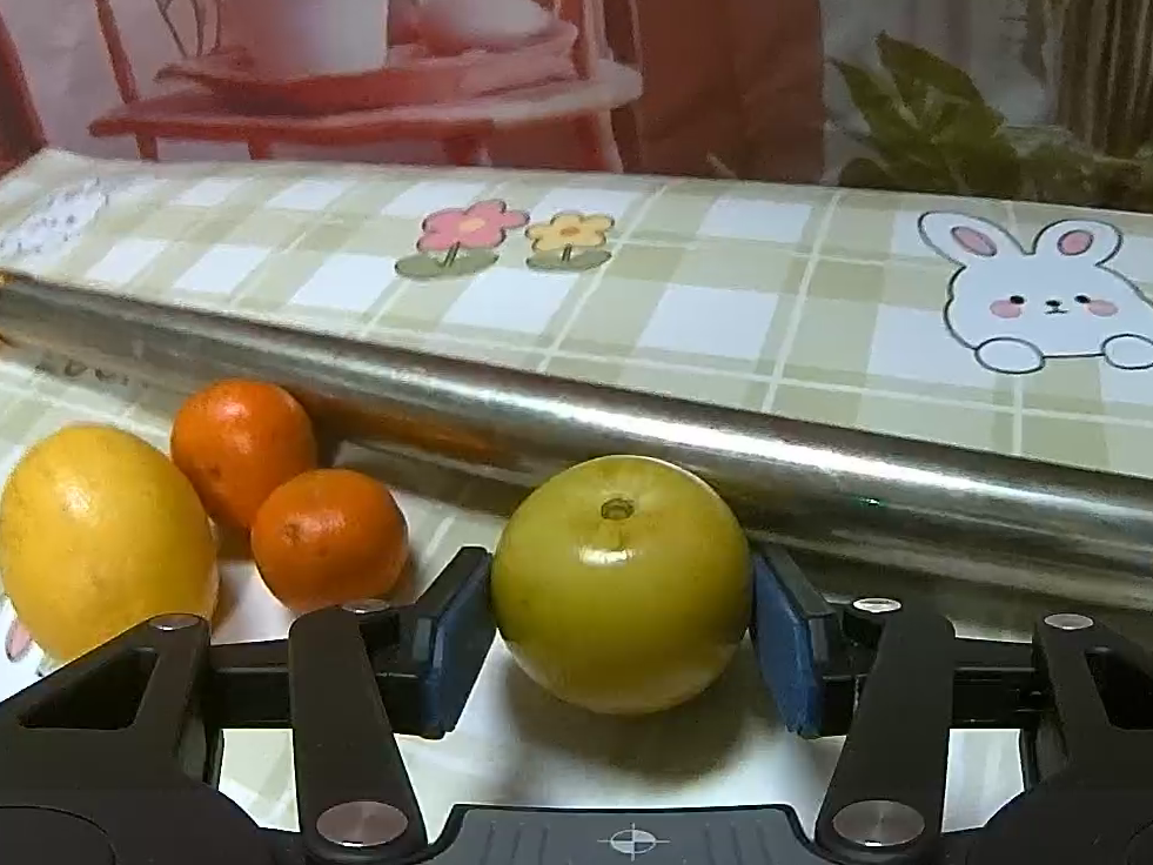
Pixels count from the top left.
[request] Give your best guess for how wide the green round fruit at 619,565 is. (Unit: millimetres) Roughly is fine.
[reply] 40 mm
[request] From this vantage point, how far off is the green round fruit at 619,565 (millimetres)? Roughly is fine.
[reply] 125 mm
[request] Looking at this photo, what's the depth of the lemon at 105,534 (millimetres)? Roughly is fine.
[reply] 156 mm
